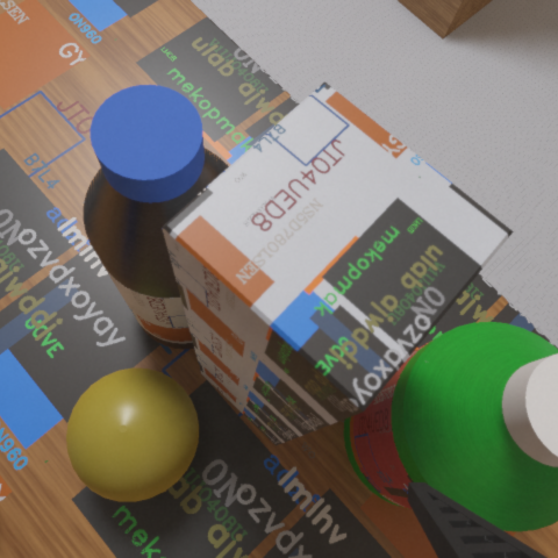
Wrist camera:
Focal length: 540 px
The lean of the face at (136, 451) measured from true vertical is 68°.
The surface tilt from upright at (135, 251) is 26°.
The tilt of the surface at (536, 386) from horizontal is 0°.
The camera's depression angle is 70°.
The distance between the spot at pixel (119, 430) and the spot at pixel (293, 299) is 0.140 m.
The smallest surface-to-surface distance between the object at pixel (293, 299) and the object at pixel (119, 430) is 0.013 m.
